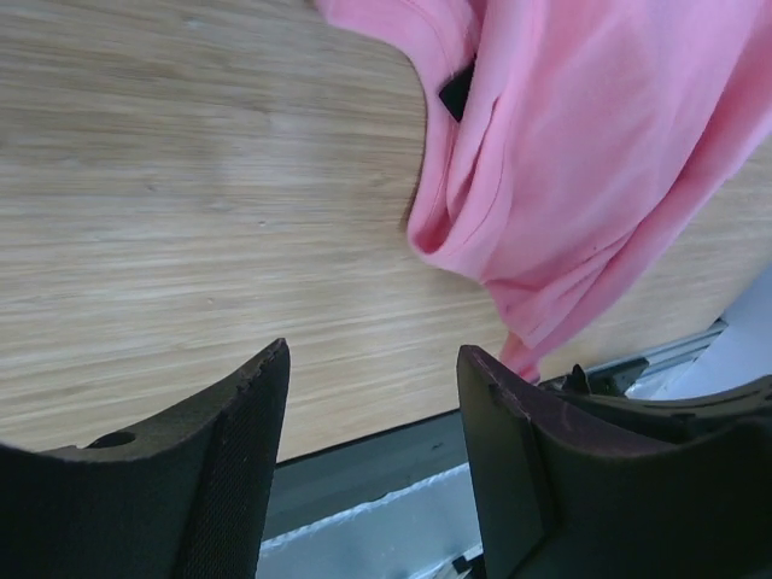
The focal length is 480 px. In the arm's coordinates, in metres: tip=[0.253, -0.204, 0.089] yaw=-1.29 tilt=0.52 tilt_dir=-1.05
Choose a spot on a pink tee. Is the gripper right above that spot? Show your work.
Pink tee: pixel (510, 222)
Spot straight below the gripper: (286, 222)
Error right in the picture ≈ 0.114 m
Error up in the picture ≈ -0.029 m
Picture right, in the arm's axes = (cos(yaw), sin(yaw)) = (cos(-1.29), sin(-1.29)) = (0.277, -0.961)
Picture up, in the arm's axes = (-sin(yaw), cos(yaw)) = (0.961, 0.277)
Move = error right × picture right + error up × picture up = 0.114 × (0.277, -0.961) + (-0.029) × (0.961, 0.277) = (0.004, -0.118) m
New position = tip + move = (0.253, -0.204) + (0.004, -0.118) = (0.257, -0.322) m
Distance to move = √(0.004² + (-0.118)²) = 0.118 m
Lined up (within 0.02 m)? 0.118 ≥ 0.02, so no
